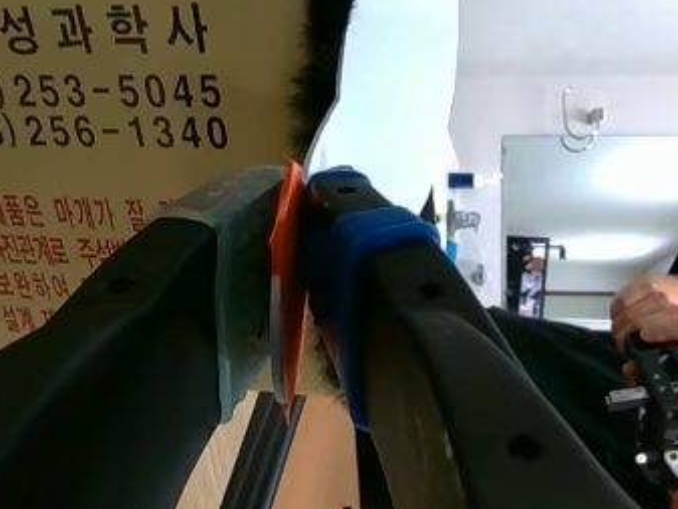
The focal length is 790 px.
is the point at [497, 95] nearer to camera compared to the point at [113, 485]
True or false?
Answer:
False
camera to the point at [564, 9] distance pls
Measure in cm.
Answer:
212.9
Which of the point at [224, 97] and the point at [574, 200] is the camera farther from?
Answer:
point at [574, 200]
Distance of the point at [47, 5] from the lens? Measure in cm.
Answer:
13.2
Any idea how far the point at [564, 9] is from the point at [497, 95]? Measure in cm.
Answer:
50.6
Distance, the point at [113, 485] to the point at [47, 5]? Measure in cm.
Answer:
8.7
